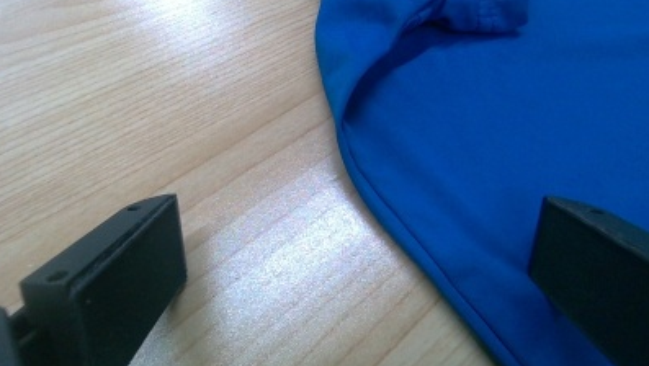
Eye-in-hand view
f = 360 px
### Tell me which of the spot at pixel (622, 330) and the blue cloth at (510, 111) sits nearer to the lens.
the spot at pixel (622, 330)

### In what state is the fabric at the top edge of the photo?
Partly folded over

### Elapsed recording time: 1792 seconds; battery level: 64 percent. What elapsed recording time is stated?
The stated elapsed recording time is 1792 seconds.

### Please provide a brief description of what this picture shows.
The picture shows a piece of blue fabric lying on a light wood-grain surface, with the two dark fingers of a gripper visible at the lower edges.

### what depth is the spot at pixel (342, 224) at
approximately 0.103 m

